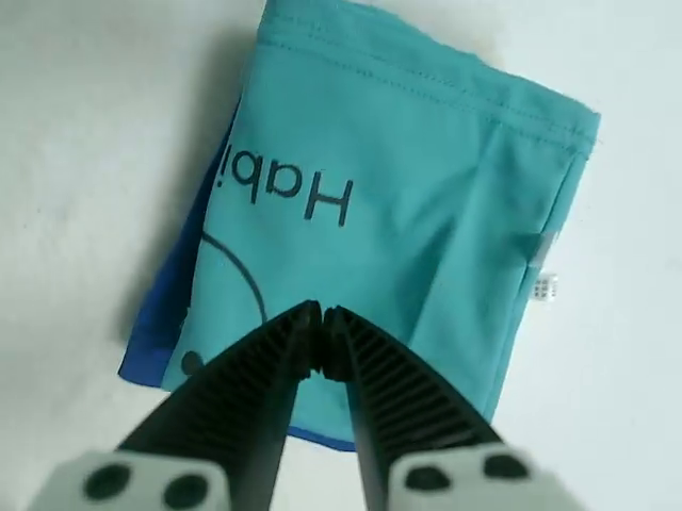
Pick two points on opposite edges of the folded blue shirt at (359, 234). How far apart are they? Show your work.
Real span: about 14.6 cm
Edges: (205, 177), (531, 298)
Span in pixels = sqrt((531 - 205)^2 + (298 - 177)^2) = 348 px
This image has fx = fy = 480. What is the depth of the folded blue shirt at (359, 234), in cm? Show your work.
Distance from the camera = focal length * real span / span in pixels = 480 * 14.6 / 348 = 20.1 cm
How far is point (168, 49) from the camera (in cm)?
20.5
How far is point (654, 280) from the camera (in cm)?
28.1
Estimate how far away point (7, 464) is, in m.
0.239
